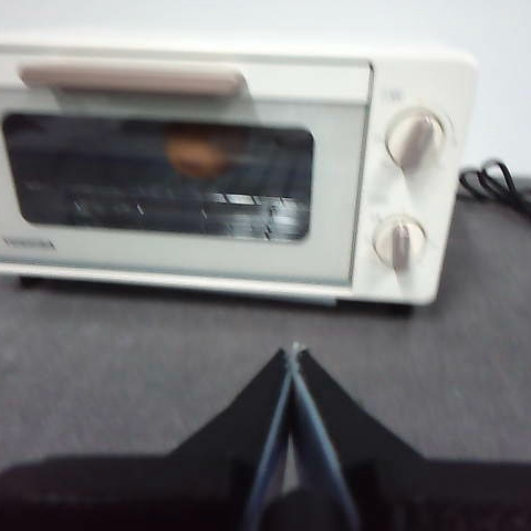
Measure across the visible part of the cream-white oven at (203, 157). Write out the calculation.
Real size ≈ 17.2 cm
Endpoints: (200, 288), (206, 50)
Apparent size = √((206 - 200)² + (288 - 50)²) = 238 px
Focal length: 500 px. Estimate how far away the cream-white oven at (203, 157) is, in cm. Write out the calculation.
Distance from the camera = focal length × real size / apparent size = 500 × 17.2 / 238 = 36.1 cm
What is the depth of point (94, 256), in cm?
39.0
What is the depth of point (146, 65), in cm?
31.4
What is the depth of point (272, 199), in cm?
35.8
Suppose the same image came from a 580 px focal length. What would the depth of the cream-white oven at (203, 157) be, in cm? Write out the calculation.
Distance from the camera = focal length × real size / apparent size = 580 × 17.2 / 238 = 41.9 cm
